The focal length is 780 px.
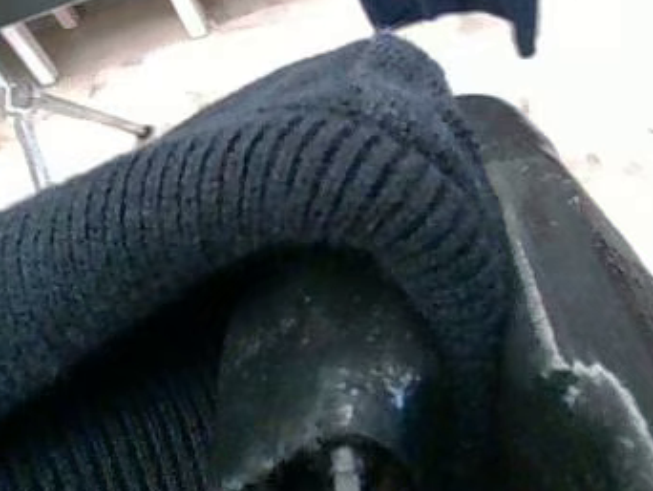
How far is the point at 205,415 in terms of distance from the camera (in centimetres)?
7.4

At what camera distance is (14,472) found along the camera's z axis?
2.93 inches

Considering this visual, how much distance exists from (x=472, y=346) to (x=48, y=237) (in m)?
0.035

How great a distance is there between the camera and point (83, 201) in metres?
0.064

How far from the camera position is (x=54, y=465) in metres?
0.075

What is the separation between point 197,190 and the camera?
0.196 feet

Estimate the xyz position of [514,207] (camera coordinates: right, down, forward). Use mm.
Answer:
(16, -3, 66)

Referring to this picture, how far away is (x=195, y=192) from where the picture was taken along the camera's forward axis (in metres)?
0.060

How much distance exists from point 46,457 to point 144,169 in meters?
0.031

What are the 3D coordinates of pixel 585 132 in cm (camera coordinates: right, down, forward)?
(37.5, -16.5, 110.5)

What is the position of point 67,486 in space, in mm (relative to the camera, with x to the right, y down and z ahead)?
(-25, 23, 75)

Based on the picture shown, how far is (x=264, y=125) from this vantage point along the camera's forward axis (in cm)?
6.0

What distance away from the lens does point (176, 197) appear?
0.198 feet

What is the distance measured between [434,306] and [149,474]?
1.34 inches

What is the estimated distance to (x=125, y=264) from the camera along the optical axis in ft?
0.203

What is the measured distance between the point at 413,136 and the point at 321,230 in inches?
0.40
